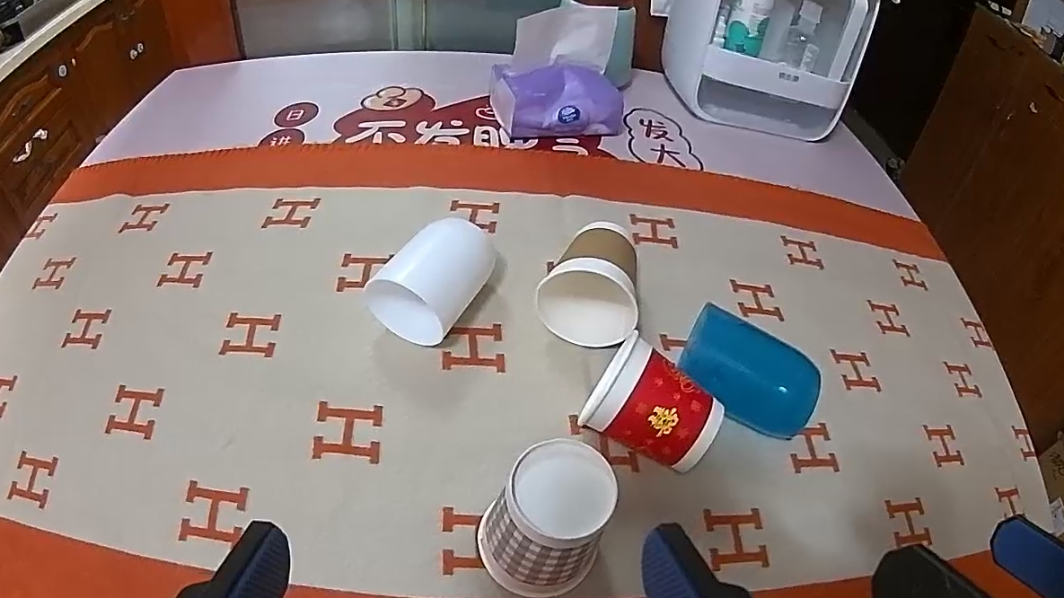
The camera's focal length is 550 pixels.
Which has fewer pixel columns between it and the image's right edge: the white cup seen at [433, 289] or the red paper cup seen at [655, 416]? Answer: The red paper cup.
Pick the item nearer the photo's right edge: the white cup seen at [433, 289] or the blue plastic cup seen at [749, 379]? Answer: The blue plastic cup.
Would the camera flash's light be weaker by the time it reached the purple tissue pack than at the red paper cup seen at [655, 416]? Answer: Yes.
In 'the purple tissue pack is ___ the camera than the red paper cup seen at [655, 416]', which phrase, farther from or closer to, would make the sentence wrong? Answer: Closer to.
